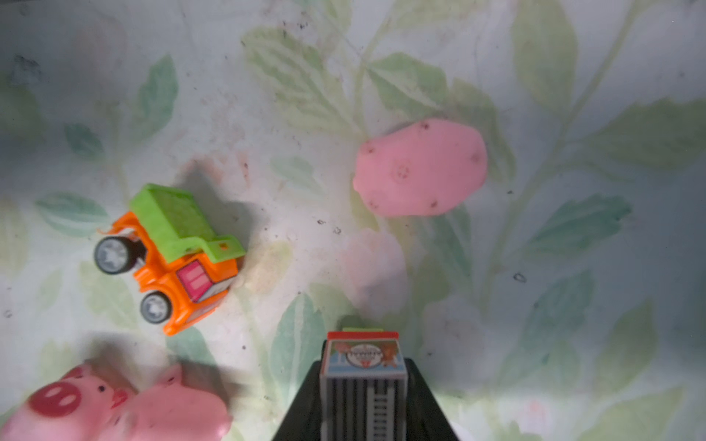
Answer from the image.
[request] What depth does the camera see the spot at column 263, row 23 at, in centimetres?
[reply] Looks like 10.6 centimetres.
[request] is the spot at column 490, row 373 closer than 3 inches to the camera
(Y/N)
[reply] N.
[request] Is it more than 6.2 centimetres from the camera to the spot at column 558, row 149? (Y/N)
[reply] Y.
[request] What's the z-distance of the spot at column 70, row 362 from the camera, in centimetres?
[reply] Looks like 12.5 centimetres.
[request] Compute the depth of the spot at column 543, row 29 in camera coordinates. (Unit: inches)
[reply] It's 3.9 inches away.
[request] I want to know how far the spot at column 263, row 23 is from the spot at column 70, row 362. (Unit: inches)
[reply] It's about 7.1 inches.
